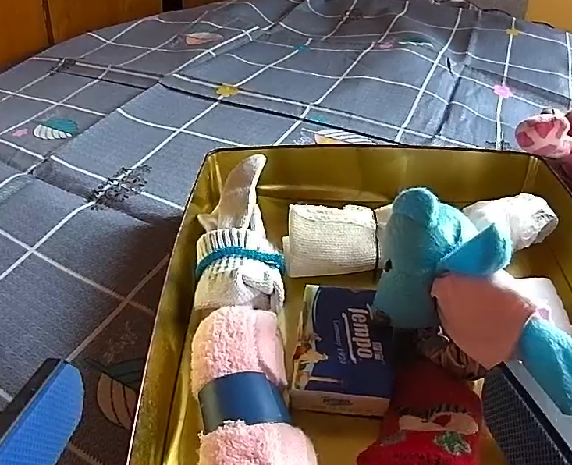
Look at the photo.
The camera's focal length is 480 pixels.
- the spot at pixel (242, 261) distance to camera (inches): 11.3
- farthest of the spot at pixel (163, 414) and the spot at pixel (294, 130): spot at pixel (294, 130)
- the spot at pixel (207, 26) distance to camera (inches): 29.6
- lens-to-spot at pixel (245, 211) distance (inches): 12.3
